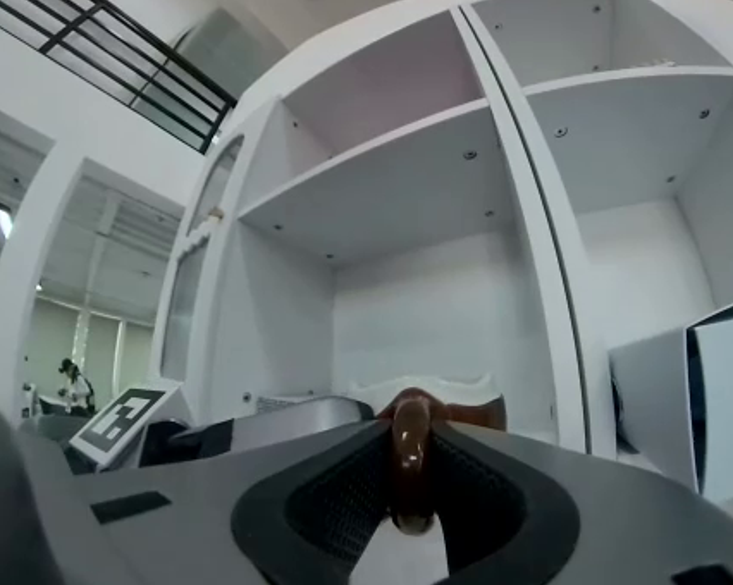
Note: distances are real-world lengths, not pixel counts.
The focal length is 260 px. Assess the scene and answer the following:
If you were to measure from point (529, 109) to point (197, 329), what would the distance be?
1.609 feet

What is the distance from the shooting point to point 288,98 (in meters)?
0.508

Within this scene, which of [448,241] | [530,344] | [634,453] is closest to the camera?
[634,453]

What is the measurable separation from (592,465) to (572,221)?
0.150 meters

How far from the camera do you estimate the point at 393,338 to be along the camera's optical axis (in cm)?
47.0

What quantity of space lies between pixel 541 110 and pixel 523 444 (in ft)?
0.929

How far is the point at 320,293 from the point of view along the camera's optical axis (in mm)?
548

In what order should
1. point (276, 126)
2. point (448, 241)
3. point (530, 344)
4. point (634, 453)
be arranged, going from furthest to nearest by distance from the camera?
point (276, 126) → point (448, 241) → point (530, 344) → point (634, 453)

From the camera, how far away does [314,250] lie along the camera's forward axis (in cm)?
51.7

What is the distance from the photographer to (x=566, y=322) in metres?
0.125

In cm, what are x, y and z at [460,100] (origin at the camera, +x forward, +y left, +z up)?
(47.0, -19.0, 43.0)

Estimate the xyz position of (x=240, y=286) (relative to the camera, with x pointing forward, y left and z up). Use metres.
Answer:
(0.402, 0.198, 0.009)

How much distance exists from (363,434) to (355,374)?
0.417 metres

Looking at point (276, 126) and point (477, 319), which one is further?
point (276, 126)

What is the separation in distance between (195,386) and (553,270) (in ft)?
1.440

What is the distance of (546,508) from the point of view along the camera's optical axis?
0.040m

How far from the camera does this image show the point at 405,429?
0.321 feet

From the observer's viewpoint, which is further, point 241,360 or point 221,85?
point 221,85

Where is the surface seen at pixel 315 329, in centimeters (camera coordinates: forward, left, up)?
(52.0, 10.1, -7.3)

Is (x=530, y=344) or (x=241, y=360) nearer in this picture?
(x=530, y=344)

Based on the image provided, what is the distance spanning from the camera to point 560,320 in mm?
128

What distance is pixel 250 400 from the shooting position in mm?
378

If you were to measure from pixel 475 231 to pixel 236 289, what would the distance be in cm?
39.9
